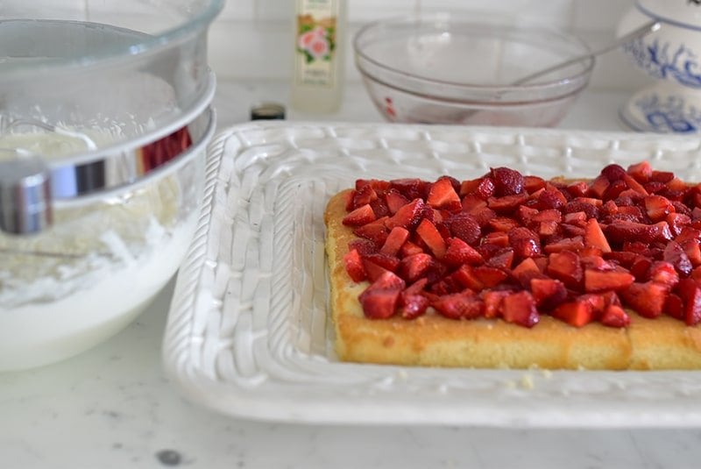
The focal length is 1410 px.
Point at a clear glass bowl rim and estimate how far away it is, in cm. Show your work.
Position in the image: (468, 21)
Endpoints: (354, 42), (594, 61)
Span in pixels = √((594 - 354)² + (61 - 42)²) = 241 px
Physical span ≈ 21.6 cm
Depth = focal length · physical span / span in pixels = 1410 · 21.6 / 241 = 126.4 cm
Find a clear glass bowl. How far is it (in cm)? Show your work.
Position in the image: (469, 70)
Endpoints: (357, 63), (588, 79)
Span in pixels = √((588 - 357)² + (79 - 63)²) = 232 px
Physical span ≈ 20.8 cm
Depth = focal length · physical span / span in pixels = 1410 · 20.8 / 232 = 126.4 cm
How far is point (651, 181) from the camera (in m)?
1.054
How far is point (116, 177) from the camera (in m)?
0.831
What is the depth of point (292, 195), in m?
1.039
